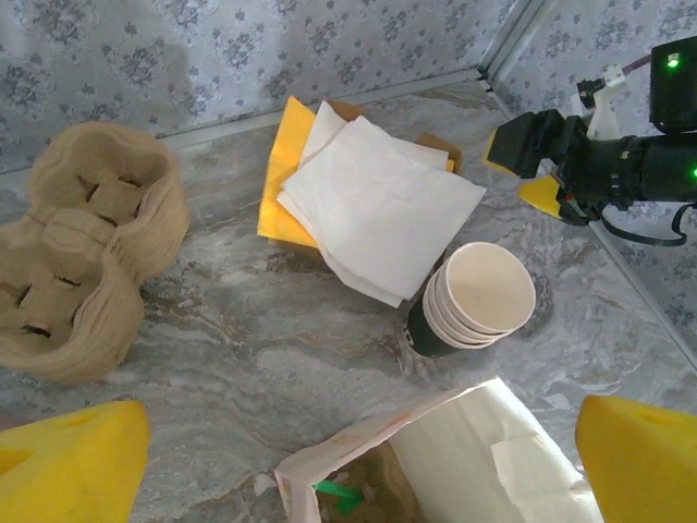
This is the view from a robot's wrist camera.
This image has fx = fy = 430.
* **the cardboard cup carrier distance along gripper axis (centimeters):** 23.5
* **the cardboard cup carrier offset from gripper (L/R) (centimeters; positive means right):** -22.0
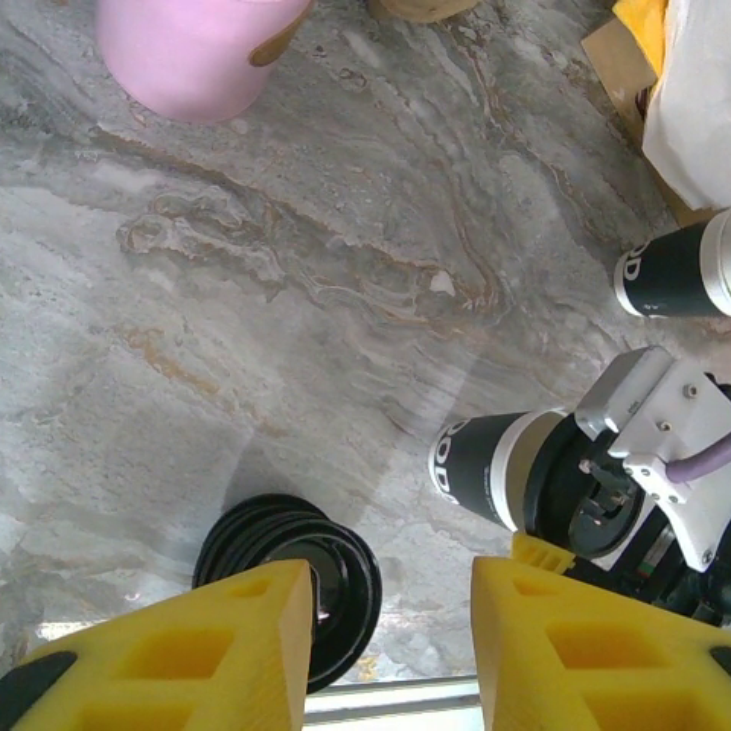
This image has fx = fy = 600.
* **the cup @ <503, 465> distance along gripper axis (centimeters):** 21.8
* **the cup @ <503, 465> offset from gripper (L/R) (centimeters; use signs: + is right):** +6.7
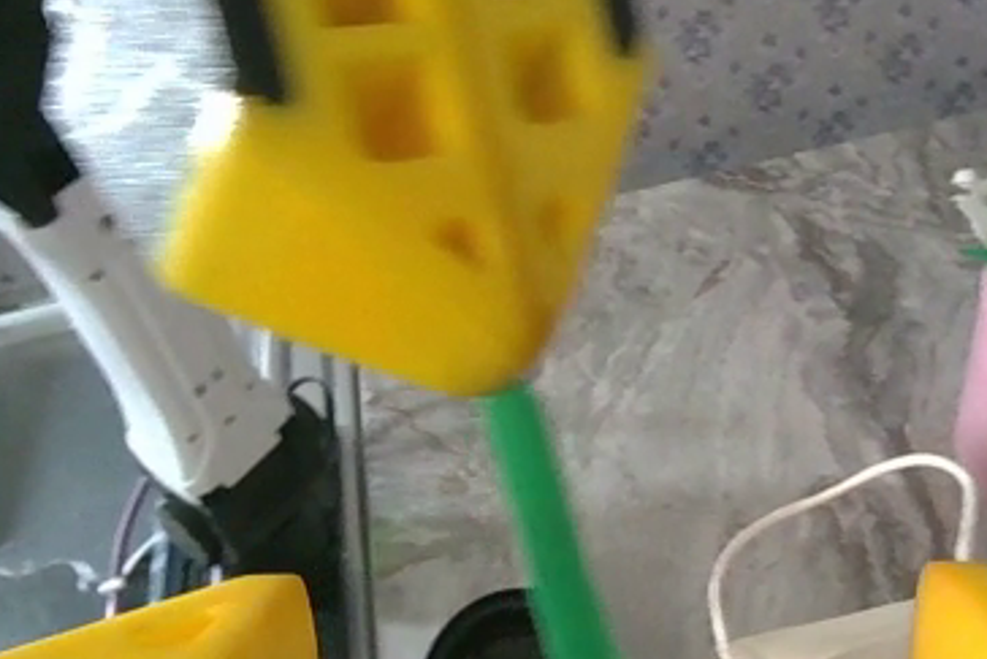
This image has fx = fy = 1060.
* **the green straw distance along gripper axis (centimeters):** 2.4
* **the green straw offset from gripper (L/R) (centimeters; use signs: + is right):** -0.4
